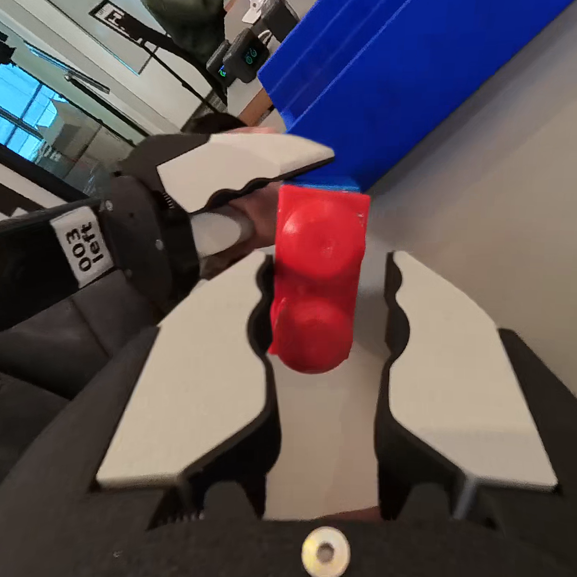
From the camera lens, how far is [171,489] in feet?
0.21

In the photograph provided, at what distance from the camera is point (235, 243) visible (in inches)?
9.34

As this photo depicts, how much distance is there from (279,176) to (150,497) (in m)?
0.13

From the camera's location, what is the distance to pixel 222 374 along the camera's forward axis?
8.2cm

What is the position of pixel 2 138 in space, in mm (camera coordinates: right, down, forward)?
(-2842, -1537, 4305)

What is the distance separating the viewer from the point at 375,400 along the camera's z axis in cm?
25.6

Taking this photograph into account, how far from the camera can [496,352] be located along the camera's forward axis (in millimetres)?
81

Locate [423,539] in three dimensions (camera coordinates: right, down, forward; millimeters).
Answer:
(18, 33, 49)

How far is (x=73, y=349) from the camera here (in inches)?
16.21

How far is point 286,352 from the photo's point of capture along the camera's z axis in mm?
131

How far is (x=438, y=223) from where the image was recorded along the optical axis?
286 millimetres

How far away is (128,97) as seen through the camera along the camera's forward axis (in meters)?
4.75

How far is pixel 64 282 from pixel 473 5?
326 mm

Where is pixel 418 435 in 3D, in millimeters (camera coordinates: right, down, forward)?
(23, 26, 66)
